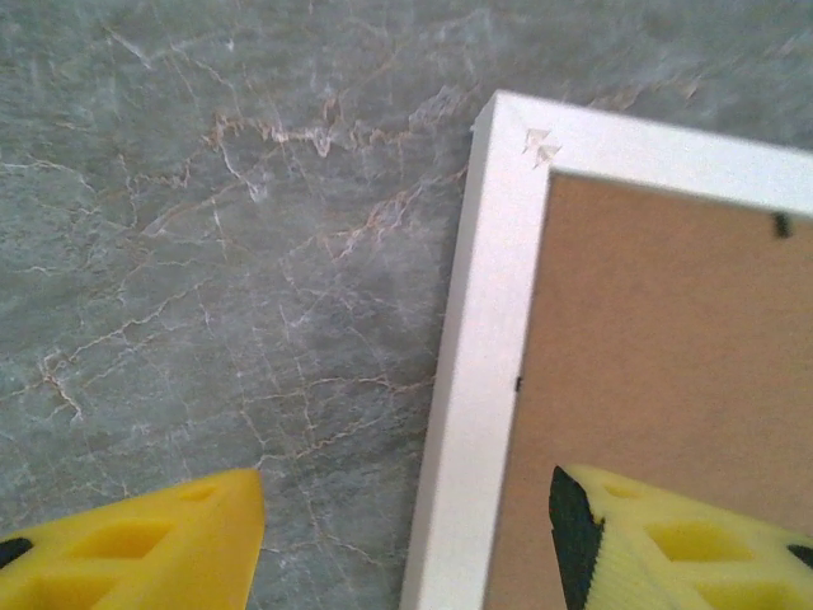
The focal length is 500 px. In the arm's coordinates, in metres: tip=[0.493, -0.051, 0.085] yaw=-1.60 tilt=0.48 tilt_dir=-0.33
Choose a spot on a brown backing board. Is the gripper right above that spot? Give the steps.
Brown backing board: at (667, 369)
Spot straight below the gripper: (376, 416)
Offset right in the image ≈ 0.091 m
Offset up in the image ≈ 0.015 m
Image right, in the arm's axes = (cos(yaw), sin(yaw)) = (cos(-1.60), sin(-1.60)) = (-0.029, -1.000)
Image up, in the arm's axes = (-sin(yaw), cos(yaw)) = (1.000, -0.029)
Move = offset right · image right + offset up · image up = 0.091 · (-0.029, -1.000) + 0.015 · (1.000, -0.029) = (0.012, -0.091) m
Goal = tip + move = (0.493, -0.051) + (0.012, -0.091) = (0.505, -0.142) m
Length of the move = √(0.012² + (-0.091)²) = 0.092 m
Lined up (within 0.02 m)? 0.092 ≥ 0.02, so no
